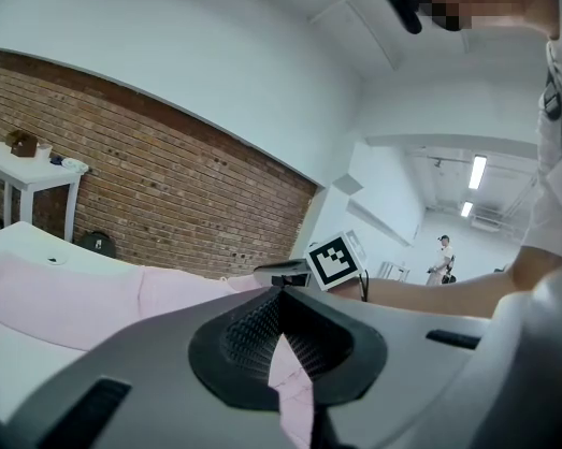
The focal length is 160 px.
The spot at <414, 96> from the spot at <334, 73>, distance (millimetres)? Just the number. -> 911
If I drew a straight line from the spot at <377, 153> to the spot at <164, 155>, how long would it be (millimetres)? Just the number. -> 2756
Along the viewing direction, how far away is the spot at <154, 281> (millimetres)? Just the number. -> 322
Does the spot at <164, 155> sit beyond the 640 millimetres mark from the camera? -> Yes
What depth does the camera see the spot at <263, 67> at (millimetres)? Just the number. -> 990
